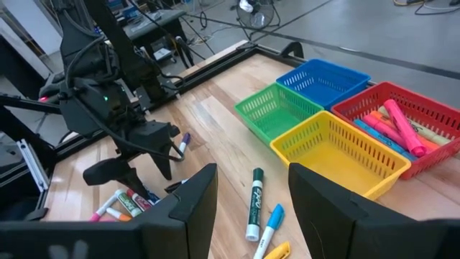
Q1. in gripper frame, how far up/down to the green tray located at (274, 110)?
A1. Down 8.4 centimetres.

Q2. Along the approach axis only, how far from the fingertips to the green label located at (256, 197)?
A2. Around 20.1 centimetres.

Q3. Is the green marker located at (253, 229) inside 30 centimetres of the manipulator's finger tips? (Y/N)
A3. Y.

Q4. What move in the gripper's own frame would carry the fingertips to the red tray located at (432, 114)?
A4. Right 29.2 centimetres, down 4.1 centimetres, forward 23.7 centimetres.

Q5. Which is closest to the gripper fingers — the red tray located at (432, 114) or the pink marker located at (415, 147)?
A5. The pink marker.

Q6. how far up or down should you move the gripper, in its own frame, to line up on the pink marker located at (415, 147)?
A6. Down 7.4 centimetres.

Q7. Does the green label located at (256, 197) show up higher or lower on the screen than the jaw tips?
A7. Lower.

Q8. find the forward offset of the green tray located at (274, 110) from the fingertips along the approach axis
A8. Around 41.0 centimetres.

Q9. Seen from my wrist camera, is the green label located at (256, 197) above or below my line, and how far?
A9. Down 16.3 centimetres.

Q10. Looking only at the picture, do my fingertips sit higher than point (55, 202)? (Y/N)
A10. Y.

